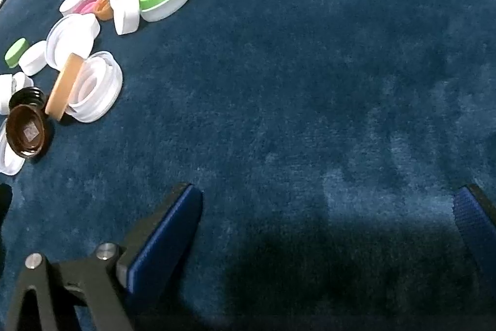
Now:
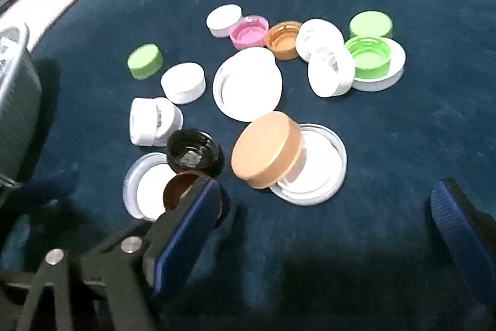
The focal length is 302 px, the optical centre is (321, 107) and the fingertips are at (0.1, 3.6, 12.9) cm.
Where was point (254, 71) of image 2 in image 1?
[77, 31]
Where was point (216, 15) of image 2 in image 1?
[67, 1]
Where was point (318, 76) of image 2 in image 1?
[120, 20]
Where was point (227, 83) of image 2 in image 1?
[58, 45]
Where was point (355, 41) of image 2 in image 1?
out of view
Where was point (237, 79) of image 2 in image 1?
[66, 41]
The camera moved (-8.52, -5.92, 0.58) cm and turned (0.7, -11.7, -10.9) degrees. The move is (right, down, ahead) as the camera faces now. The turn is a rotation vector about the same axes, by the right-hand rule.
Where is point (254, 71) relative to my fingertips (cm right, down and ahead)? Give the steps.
Match in image 1: (77, 31)
Lens distortion: too large to triangulate
Depth by eye ≈ 18.8 cm
Right of the camera = (x - centre x) × depth / focal length = (254 - 321) × 18.8 / 302 = -4.2 cm
Down from the camera = (y - centre y) × depth / focal length = (71 - 107) × 18.8 / 302 = -2.2 cm
Offset = (right, down, depth) - fingertips = (-4.2, -2.2, 18.8) - (0.1, 3.6, 12.9) = (-4.3, -5.8, 5.9) cm
Between the fingers? no
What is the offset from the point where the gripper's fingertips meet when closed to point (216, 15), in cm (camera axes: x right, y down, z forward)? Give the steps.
Match in image 1: (67, 1)
Lens distortion: too large to triangulate
Depth by eye ≈ 23.4 cm
Right of the camera ≈ -8.8 cm
Down from the camera ≈ -7.6 cm
Offset = (right, down, depth) - fingertips = (-8.8, -7.6, 23.4) - (0.1, 3.6, 12.9) = (-8.9, -11.2, 10.5) cm
Between the fingers? no
